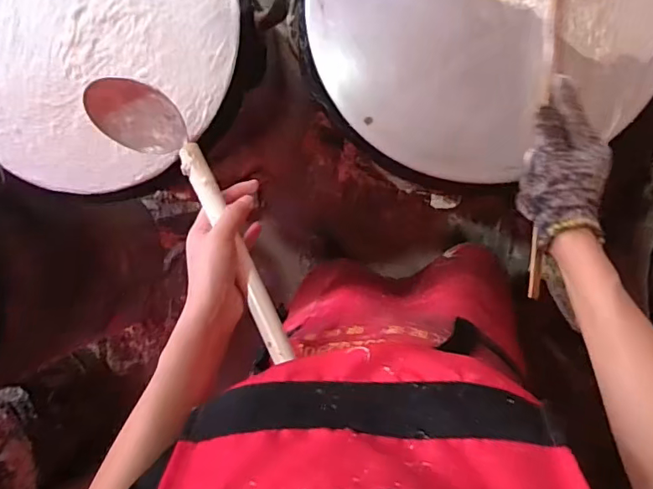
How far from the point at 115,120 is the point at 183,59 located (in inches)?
4.78

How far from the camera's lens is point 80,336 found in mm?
933

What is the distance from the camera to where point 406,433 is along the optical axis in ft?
1.036

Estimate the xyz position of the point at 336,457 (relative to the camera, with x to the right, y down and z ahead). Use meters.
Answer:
(0.006, 0.118, 0.285)

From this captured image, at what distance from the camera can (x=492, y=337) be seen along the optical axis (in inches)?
22.43

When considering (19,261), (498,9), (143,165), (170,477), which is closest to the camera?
(170,477)

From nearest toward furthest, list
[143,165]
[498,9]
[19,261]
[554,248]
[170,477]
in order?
[170,477], [554,248], [498,9], [143,165], [19,261]

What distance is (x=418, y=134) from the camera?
21.39 inches

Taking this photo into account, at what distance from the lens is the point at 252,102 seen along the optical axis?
765mm

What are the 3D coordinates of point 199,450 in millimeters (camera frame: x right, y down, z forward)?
(-78, 126, 316)

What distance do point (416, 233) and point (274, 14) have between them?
29.43 inches

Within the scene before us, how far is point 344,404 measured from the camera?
334 millimetres

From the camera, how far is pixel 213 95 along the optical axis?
0.588 metres

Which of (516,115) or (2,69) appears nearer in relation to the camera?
(516,115)

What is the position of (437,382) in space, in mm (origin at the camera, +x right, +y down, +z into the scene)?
(76, 95, 355)

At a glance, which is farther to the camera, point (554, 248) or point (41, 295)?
point (41, 295)

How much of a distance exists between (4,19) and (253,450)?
60.6cm

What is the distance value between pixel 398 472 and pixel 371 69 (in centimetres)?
41.8

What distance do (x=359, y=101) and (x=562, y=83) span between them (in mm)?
200

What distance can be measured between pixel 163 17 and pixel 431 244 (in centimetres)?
89.4

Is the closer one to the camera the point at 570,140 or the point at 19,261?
the point at 570,140

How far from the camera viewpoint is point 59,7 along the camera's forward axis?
0.596 meters

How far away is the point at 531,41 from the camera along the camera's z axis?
0.528 meters
